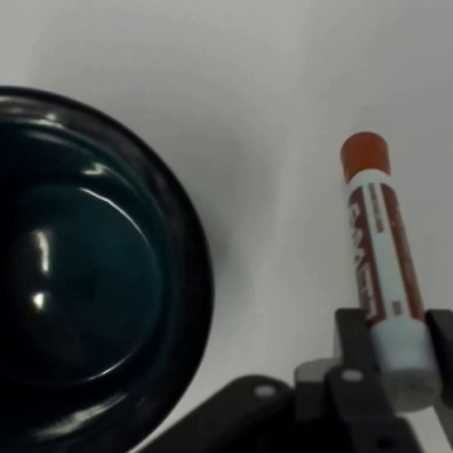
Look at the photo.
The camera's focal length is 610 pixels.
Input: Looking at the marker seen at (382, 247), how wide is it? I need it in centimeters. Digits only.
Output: 1.7
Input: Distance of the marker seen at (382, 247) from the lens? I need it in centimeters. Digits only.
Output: 18.0
